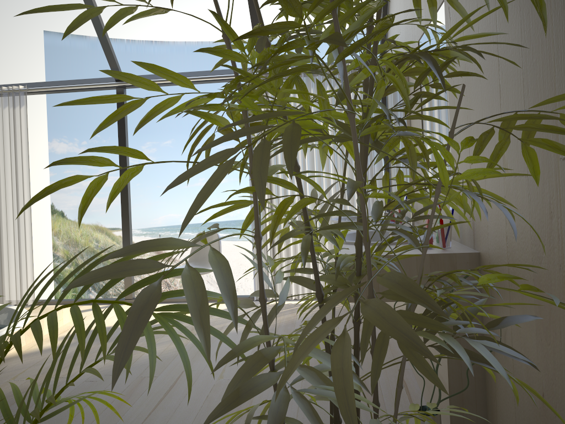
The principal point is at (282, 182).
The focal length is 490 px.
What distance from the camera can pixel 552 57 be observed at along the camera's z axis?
1157mm

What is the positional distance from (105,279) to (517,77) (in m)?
1.27

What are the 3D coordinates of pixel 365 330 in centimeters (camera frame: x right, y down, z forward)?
(11, 19, 63)

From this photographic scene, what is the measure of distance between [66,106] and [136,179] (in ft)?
9.00

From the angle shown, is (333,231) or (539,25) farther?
(539,25)

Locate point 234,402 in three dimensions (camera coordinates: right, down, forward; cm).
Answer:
(-5, 24, 54)

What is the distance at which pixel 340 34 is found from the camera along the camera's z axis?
1.20 ft

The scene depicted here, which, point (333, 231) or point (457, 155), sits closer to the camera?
point (333, 231)

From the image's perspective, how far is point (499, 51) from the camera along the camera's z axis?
1.51m

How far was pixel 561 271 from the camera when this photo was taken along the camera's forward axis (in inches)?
45.6

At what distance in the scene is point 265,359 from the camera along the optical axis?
592 mm

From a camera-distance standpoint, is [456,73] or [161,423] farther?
[161,423]

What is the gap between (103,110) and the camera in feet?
46.0

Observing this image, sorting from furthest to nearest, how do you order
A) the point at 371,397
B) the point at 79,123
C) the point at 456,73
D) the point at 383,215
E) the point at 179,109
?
the point at 79,123
the point at 383,215
the point at 371,397
the point at 179,109
the point at 456,73

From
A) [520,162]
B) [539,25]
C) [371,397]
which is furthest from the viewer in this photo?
[371,397]

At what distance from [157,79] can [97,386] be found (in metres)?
2.74

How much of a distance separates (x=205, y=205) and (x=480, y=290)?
13.4m

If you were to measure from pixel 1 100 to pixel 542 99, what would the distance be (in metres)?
4.77

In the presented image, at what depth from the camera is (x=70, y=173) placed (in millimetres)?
13520

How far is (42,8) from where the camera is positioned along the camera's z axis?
667 millimetres

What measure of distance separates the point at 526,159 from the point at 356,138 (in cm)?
27

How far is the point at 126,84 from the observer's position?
4501mm

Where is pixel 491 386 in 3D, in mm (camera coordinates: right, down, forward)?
(741, 724, 1734)
